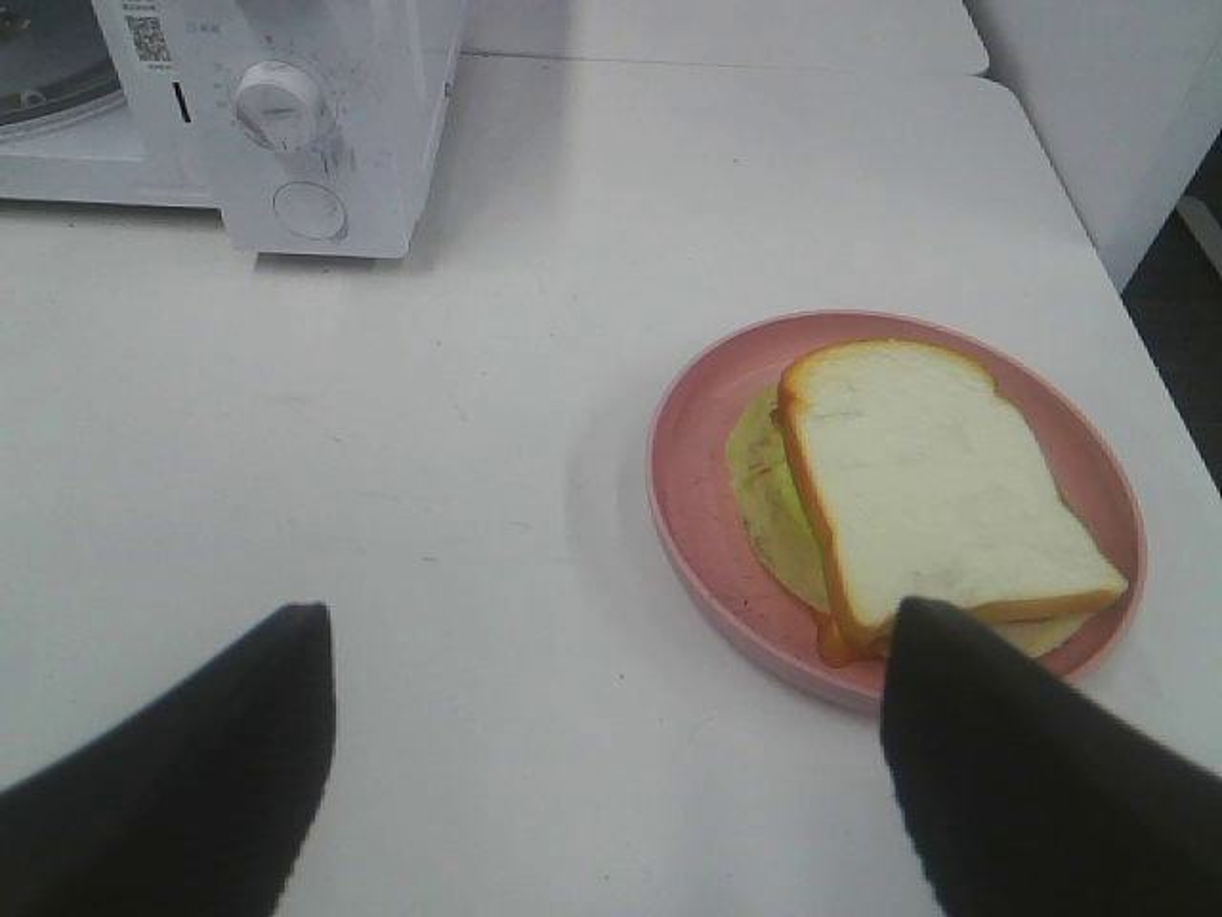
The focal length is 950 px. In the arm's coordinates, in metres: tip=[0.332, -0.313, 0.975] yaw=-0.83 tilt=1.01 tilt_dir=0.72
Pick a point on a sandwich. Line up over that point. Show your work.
Sandwich: at (936, 488)
Spot straight below the gripper: below the image
Error right in the image ≈ 0.145 m
Error up in the image ≈ 0.159 m
Image right, in the arm's axes = (cos(yaw), sin(yaw)) = (cos(-0.83), sin(-0.83)) = (0.675, -0.738)
Image up, in the arm's axes = (-sin(yaw), cos(yaw)) = (0.738, 0.675)
Move = error right × image right + error up × image up = 0.145 × (0.675, -0.738) + 0.159 × (0.738, 0.675) = (0.215, 0.000) m
New position = tip + move = (0.332, -0.313) + (0.215, 0.000) = (0.547, -0.313) m
Length of the move = √(0.215² + 0.000²) = 0.215 m
Already lined up (within 0.02 m)? 0.215 ≥ 0.02, so no
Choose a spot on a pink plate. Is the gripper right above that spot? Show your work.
Pink plate: at (678, 488)
Spot straight below the gripper: below the image
Error right in the image ≈ 0.049 m
Error up in the image ≈ 0.186 m
Image right, in the arm's axes = (cos(yaw), sin(yaw)) = (cos(-0.83), sin(-0.83)) = (0.675, -0.738)
Image up, in the arm's axes = (-sin(yaw), cos(yaw)) = (0.738, 0.675)
Move = error right × image right + error up × image up = 0.049 × (0.675, -0.738) + 0.186 × (0.738, 0.675) = (0.170, 0.089) m
New position = tip + move = (0.332, -0.313) + (0.170, 0.089) = (0.502, -0.224) m
Length of the move = √(0.170² + 0.089²) = 0.192 m
Lined up (within 0.02 m)? 0.192 ≥ 0.02, so no
